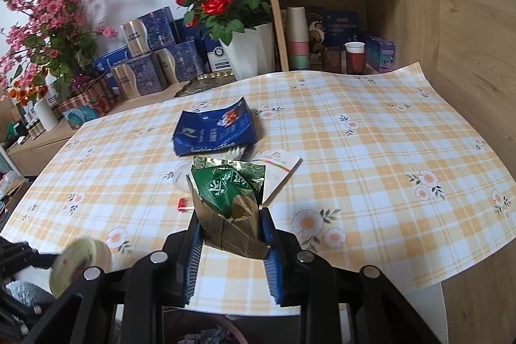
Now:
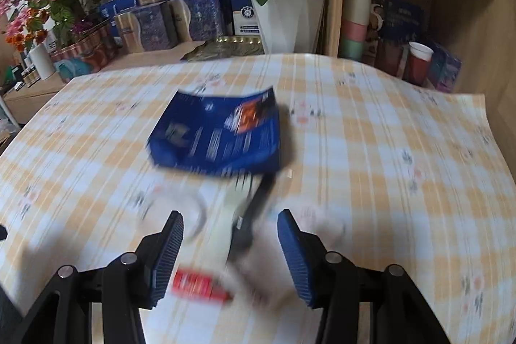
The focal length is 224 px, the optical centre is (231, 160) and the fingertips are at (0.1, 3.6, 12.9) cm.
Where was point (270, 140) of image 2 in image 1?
[245, 122]
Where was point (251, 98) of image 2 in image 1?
[231, 108]
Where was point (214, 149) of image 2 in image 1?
[214, 136]
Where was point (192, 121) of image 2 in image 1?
[196, 127]
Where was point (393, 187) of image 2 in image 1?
[334, 134]
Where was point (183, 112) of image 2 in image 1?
[189, 122]
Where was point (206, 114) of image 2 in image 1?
[204, 122]
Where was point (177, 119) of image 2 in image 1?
[186, 126]
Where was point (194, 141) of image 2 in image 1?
[200, 135]
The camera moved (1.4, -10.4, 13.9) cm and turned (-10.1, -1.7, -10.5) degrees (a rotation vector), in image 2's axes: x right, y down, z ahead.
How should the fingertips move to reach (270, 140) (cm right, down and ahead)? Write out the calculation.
Same point in image 1: (245, 122)
Lens distortion: small
Corrected for the turn = (245, 122) rotated by (10.1, 1.7, 10.5) degrees = (263, 84)
Parallax in y = 84 - 140 = -56 px
Pixels from centre = 84 - 160 = -76 px
Depth = (focal length × move down - pixels from centre × move ahead) / parallax = (224 × (-10.4) - (-76) × 13.9) / (-56) = (-2329.6 - (-1056.4)) / (-56) = -1273.2 / (-56) = 22.7 cm
Right of the camera = (x - centre x) × depth / focal length = (270 - 231) × 22.7 / 224 = 4.0 cm
Down from the camera = (y - centre y) × depth / focal length = (140 - 160) × 22.7 / 224 = -2.0 cm
From the fingertips = (right, down, depth) - fingertips = (4.0, -2.0, 22.7) - (0.1, 3.6, 12.9) = (3.9, -5.6, 9.8) cm
Between the fingers? no
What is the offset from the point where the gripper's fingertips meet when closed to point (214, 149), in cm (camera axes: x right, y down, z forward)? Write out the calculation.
Same point in image 1: (214, 136)
Lens distortion: small
Corrected for the turn = (214, 136) rotated by (10.1, 1.7, 10.5) degrees = (229, 93)
Parallax in y = 93 - 149 = -56 px
Pixels from centre = 93 - 160 = -67 px
Depth = (focal length × move down - pixels from centre × move ahead) / parallax = (224 × (-10.4) - (-67) × 13.9) / (-56) = (-2329.6 - (-931.3)) / (-56) = -1398.3 / (-56) = 25.0 cm
Right of the camera = (x - centre x) × depth / focal length = (214 - 231) × 25.0 / 224 = -1.9 cm
Down from the camera = (y - centre y) × depth / focal length = (149 - 160) × 25.0 / 224 = -1.2 cm
From the fingertips = (right, down, depth) - fingertips = (-1.9, -1.2, 25.0) - (0.1, 3.6, 12.9) = (-2.0, -4.8, 12.1) cm
Between the fingers? no
